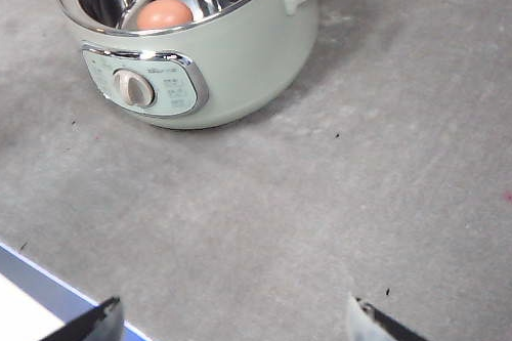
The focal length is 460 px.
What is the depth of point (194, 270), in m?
0.407
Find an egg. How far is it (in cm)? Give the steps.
Location: (165, 14)
Opposite edges: (137, 17), (190, 9)
Size in the image = sqrt((190 - 137)^2 + (17 - 9)^2) = 54 px
True size ≈ 5.5 cm
Depth = focal length * true size / size in the image = 460 * 5.5 / 54 = 46.9 cm
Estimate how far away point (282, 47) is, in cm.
41.9
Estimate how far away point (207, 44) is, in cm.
37.7
